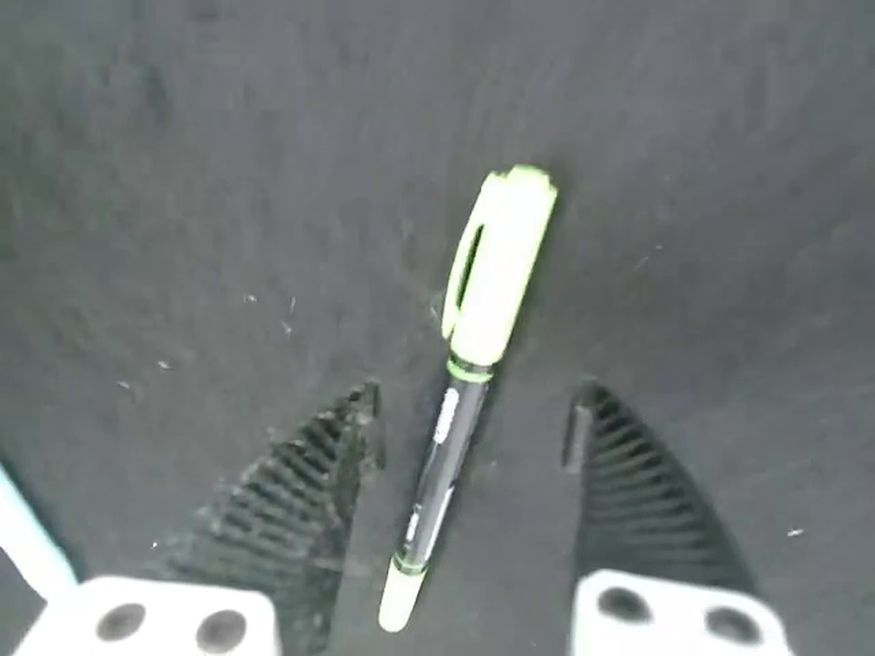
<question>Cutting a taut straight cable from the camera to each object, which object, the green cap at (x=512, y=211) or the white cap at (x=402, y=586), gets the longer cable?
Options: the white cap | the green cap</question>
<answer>the white cap</answer>
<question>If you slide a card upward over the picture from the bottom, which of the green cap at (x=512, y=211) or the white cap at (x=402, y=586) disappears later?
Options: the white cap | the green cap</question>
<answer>the green cap</answer>
